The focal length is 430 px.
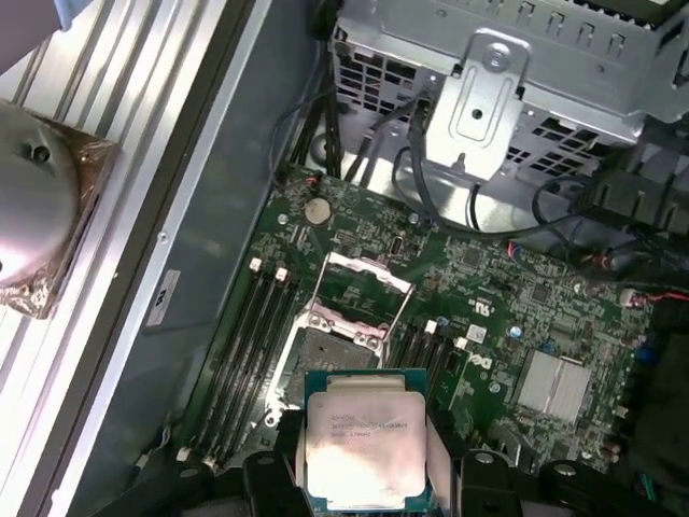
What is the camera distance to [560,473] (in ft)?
0.342

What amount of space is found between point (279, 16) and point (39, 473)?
24.2 cm

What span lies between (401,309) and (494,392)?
94 mm

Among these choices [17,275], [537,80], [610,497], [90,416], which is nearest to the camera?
[610,497]

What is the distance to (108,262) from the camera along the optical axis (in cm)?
35.7

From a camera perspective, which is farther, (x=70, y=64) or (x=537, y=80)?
(x=70, y=64)

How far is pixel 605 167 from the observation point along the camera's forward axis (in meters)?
0.268

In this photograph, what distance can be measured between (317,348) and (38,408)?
24.1 centimetres

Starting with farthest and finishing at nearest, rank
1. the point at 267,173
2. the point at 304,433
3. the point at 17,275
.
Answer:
the point at 17,275 > the point at 267,173 > the point at 304,433

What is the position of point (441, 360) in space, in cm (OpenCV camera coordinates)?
(7.4, 7.2, 31.6)

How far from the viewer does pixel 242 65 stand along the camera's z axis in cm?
18.6

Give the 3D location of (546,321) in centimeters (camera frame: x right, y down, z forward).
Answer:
(15.5, 4.4, 32.1)

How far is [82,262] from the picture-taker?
35.7 cm

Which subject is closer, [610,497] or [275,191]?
[610,497]

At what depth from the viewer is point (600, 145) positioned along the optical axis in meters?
0.267

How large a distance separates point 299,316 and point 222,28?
199 mm

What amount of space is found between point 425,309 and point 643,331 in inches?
6.48

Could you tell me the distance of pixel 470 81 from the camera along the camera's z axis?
0.252 metres

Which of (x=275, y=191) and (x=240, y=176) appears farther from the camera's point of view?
(x=275, y=191)

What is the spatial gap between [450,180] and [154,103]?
0.258 m

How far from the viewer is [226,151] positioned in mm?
218

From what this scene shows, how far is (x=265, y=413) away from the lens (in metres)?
0.320

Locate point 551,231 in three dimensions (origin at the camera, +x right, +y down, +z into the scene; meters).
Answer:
(0.159, -0.024, 0.322)
